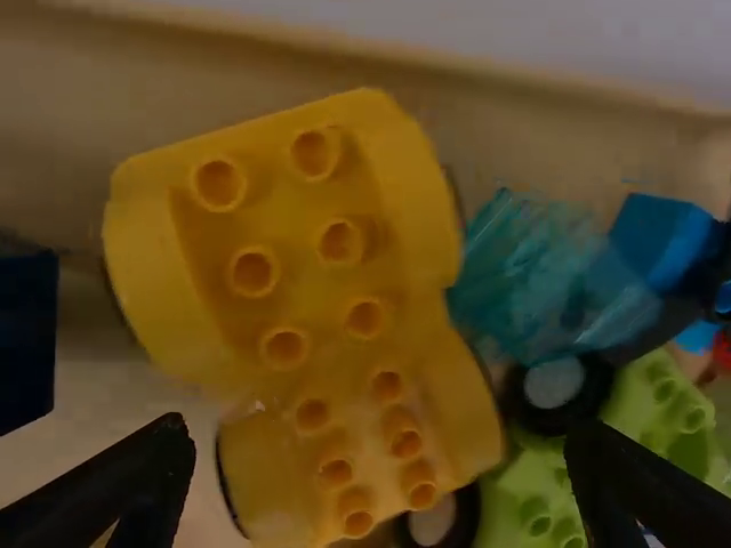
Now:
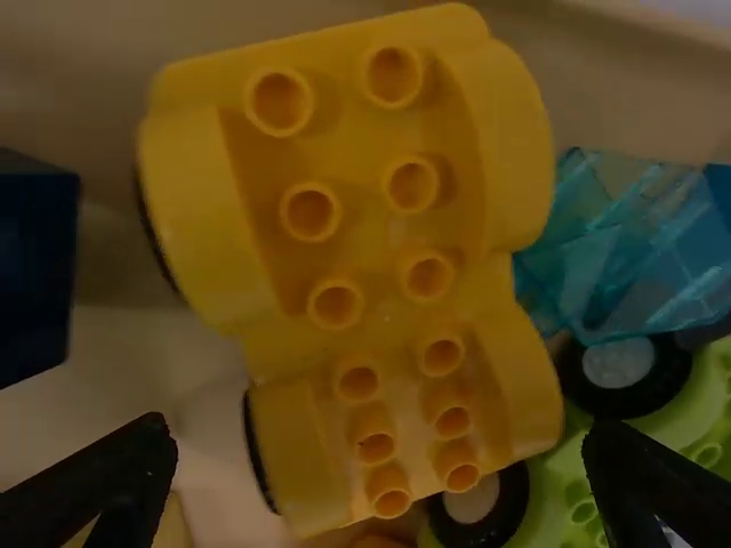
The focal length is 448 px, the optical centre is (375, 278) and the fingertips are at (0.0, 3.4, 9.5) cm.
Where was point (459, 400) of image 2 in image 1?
[409, 424]
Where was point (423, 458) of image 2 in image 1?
[382, 480]
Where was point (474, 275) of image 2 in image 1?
[408, 313]
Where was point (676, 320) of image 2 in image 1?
[602, 339]
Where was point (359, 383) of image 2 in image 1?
[312, 416]
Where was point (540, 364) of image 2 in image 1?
[478, 388]
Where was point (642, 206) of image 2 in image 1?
[555, 240]
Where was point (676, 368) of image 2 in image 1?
[599, 386]
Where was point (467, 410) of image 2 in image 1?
[418, 433]
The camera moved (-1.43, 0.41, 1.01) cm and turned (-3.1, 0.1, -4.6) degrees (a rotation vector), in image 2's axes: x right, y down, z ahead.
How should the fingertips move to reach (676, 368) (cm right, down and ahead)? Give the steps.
In image 1: (599, 386)
Lens distortion: small
With the camera's turn undone = (599, 386) rotated by (3.1, -0.1, 4.6) degrees = (587, 378)
Parallax in x = 587 − 676 = -89 px
Pixels from centre = 587 − 375 = 212 px
Depth = (focal length × move right − pixels from centre × move ahead) / parallax = (448 × (-1.43) − 212 × 1.01) / (-89) = (-640.64 − 214.12) / (-89) = -854.76 / (-89) = 9.6 cm
Right of the camera ≈ 6.6 cm
Down from the camera ≈ 2.0 cm
From the fingertips = (right, down, depth) − fingertips = (6.6, 2.0, 9.6) − (0.0, 3.4, 9.5) = (6.6, -1.4, 0.1) cm
Would the fingertips close on that exact spot? no
